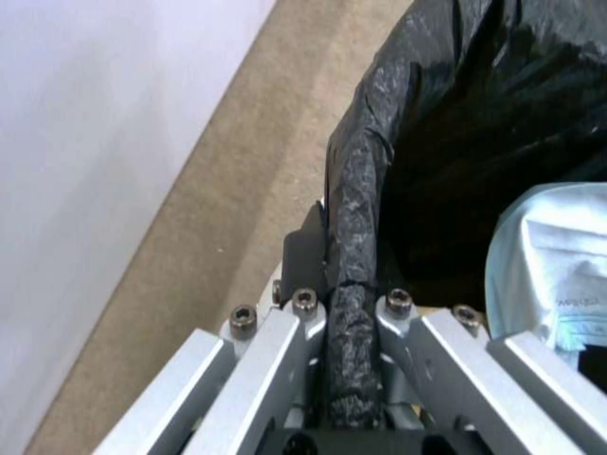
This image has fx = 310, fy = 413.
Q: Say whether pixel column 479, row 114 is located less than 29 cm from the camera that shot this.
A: Yes
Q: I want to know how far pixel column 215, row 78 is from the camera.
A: 51.8 cm
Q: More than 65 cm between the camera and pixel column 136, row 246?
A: No
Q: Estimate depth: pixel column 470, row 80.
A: 15.5 cm
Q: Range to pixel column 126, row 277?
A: 44.9 cm
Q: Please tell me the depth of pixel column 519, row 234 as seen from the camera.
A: 18.6 cm
